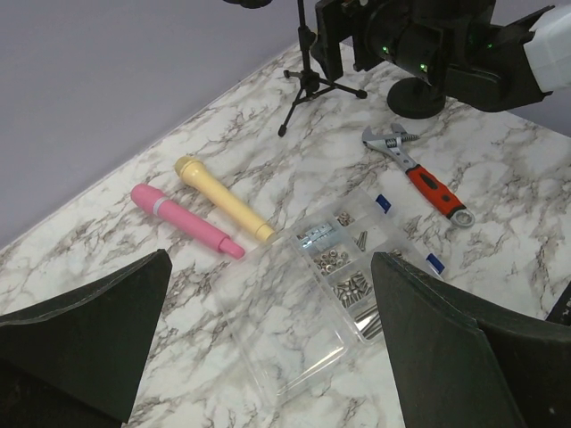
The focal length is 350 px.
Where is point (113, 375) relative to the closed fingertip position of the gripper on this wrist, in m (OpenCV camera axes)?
(-0.044, 0.027, -0.048)

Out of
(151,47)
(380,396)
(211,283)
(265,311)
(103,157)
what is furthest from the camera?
(103,157)

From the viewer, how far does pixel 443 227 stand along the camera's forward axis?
531 mm

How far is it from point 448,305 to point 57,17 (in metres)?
0.638

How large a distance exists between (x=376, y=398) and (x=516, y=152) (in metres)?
0.466

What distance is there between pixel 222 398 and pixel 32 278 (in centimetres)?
38.9

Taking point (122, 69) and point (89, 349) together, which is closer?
point (89, 349)

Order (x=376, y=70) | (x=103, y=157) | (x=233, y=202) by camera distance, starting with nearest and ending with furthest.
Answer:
(x=233, y=202) → (x=103, y=157) → (x=376, y=70)

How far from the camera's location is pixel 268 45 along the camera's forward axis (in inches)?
31.87

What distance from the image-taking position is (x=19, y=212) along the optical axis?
0.610 meters

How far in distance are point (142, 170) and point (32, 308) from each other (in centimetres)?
63.9

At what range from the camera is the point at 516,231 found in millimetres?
514

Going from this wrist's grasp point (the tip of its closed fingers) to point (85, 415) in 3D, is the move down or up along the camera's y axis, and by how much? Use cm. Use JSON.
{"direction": "down", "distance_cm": 3.1}

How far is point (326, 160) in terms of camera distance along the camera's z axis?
634 mm

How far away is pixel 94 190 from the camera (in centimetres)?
66.7

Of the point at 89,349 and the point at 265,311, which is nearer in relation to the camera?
the point at 89,349

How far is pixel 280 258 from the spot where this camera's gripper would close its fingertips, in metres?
0.390

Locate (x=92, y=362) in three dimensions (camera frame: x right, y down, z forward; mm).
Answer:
(-51, 37, 90)

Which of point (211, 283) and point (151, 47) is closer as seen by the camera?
point (211, 283)

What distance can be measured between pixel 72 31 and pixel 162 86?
0.175 m

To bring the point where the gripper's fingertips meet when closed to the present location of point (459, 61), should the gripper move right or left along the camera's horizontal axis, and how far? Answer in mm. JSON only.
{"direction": "right", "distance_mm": 168}

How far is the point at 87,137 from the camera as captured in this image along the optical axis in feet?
2.047

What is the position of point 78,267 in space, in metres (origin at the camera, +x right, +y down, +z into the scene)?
(-0.349, 0.081, 0.575)

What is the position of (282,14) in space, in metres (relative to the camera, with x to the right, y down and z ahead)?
(-0.013, -0.463, 0.789)

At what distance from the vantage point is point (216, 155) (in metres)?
0.675

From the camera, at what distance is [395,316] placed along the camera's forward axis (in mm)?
118

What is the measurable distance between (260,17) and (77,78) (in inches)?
15.71
